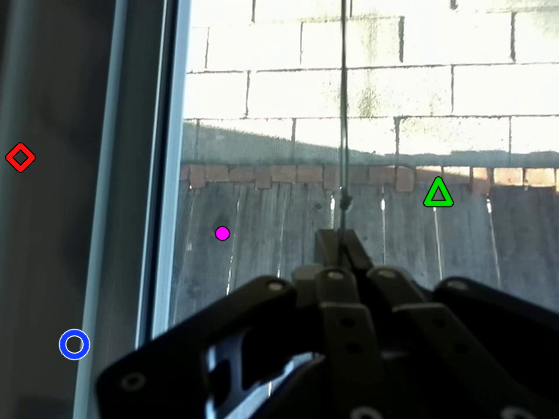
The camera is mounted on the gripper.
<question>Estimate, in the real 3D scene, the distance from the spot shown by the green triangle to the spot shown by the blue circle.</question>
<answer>146 centimetres</answer>
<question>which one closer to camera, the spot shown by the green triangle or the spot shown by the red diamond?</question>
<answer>the spot shown by the red diamond</answer>
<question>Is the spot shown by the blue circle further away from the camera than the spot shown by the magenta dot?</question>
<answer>no</answer>
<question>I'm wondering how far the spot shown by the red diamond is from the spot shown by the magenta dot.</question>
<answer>138 centimetres</answer>
